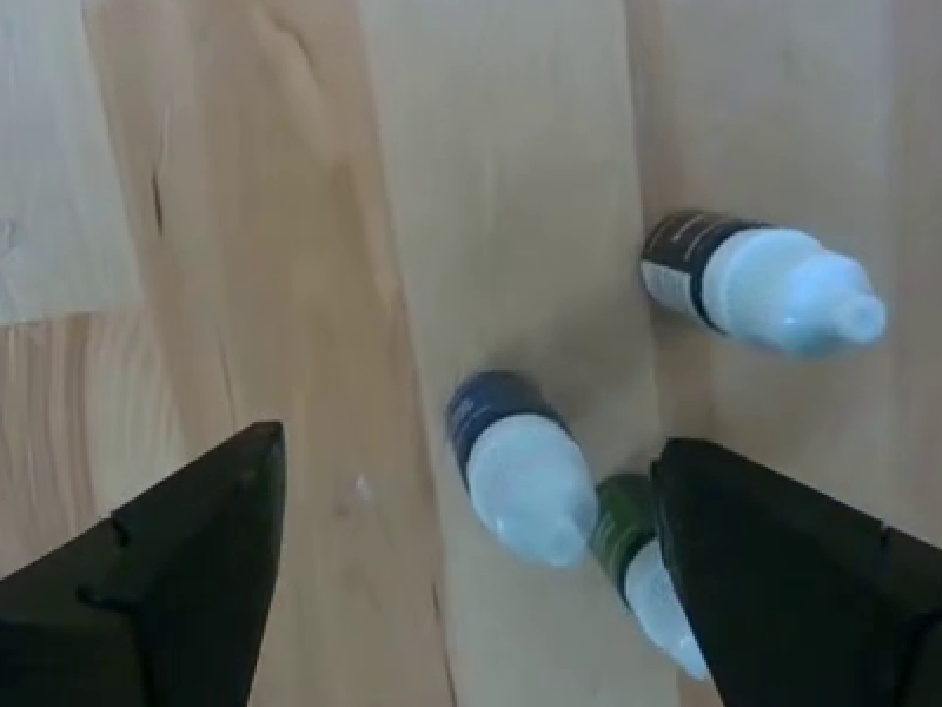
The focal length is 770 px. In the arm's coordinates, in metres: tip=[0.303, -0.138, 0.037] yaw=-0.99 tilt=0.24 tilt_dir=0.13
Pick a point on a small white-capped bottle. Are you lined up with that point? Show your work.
Small white-capped bottle: pixel (745, 274)
Spot straight below the gripper: (479, 460)
Gap right in the picture ≈ 0.036 m
Gap up in the picture ≈ 0.027 m
Picture right, in the arm's axes = (cos(yaw), sin(yaw)) = (cos(-0.99), sin(-0.99)) = (0.549, -0.836)
Picture up, in the arm's axes = (-sin(yaw), cos(yaw)) = (0.836, 0.549)
Move = gap right × picture right + gap up × picture up = 0.036 × (0.549, -0.836) + 0.027 × (0.836, 0.549) = (0.042, -0.015) m
Target = tip + move = (0.303, -0.138) + (0.042, -0.015) = (0.345, -0.153) m
Length of the move = √(0.042² + (-0.015)²) = 0.045 m
Lined up (within 0.02 m)? 0.045 ≥ 0.02, so no
